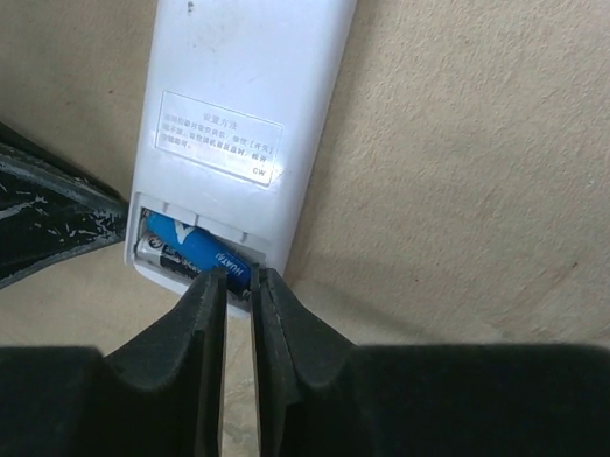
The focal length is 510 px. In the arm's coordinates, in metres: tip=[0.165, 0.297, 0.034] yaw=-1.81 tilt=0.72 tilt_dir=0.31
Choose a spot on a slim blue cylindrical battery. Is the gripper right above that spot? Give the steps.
Slim blue cylindrical battery: at (190, 240)
Going straight down, the gripper lands at: (241, 272)
Error right in the image ≈ -0.017 m
Error up in the image ≈ 0.007 m
Image right, in the arm's axes = (cos(yaw), sin(yaw)) = (cos(-1.81), sin(-1.81)) = (-0.237, -0.972)
Image up, in the arm's axes = (-sin(yaw), cos(yaw)) = (0.972, -0.237)
Move = error right × image right + error up × image up = -0.017 × (-0.237, -0.972) + 0.007 × (0.972, -0.237) = (0.011, 0.015) m
New position = tip + move = (0.165, 0.297) + (0.011, 0.015) = (0.176, 0.312) m
Distance to move = √(0.011² + 0.015²) = 0.019 m
Lined up (within 0.02 m)? 0.019 < 0.02, so yes
